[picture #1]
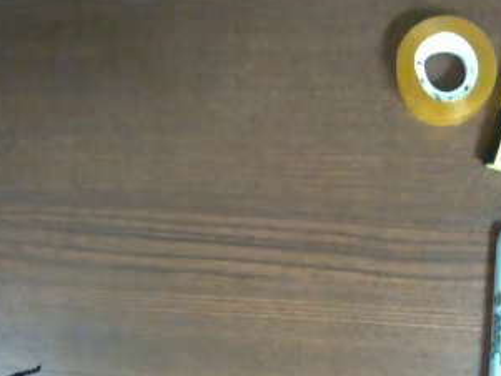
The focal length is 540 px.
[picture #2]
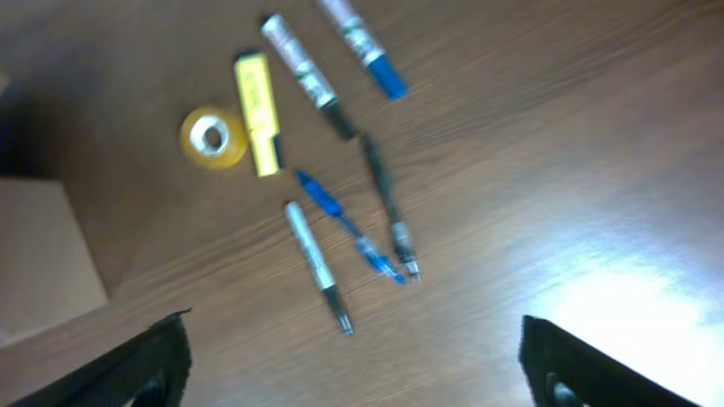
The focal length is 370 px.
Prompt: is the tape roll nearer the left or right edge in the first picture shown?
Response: Right

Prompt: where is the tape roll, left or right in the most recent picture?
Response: Left

